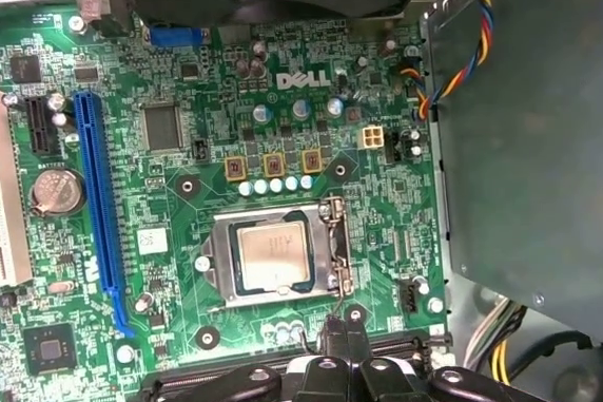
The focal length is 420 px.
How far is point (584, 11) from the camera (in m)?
0.120
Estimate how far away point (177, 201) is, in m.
0.201
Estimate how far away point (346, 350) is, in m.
0.135
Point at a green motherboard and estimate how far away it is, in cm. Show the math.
Location: (267, 149)
Edge pixels: (23, 226), (438, 226)
Span in pixels = 438 - 23 = 415 px
True span: about 20.2 cm
Depth = focal length * true span / span in pixels = 420 * 20.2 / 415 = 20.4 cm
